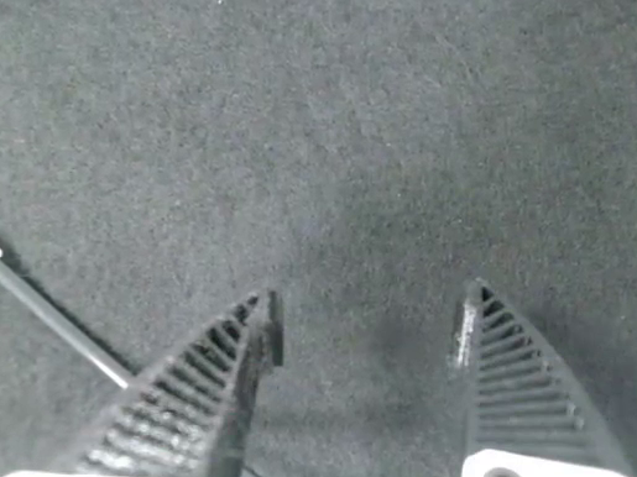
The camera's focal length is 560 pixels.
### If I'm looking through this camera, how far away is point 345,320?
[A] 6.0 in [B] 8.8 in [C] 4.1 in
A

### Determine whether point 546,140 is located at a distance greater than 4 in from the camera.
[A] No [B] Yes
B

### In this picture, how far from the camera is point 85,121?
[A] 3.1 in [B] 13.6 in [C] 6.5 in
C

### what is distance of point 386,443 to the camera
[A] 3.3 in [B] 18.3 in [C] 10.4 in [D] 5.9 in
D

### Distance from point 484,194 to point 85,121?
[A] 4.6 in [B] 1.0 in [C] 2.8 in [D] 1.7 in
A

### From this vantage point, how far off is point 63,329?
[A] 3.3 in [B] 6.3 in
B

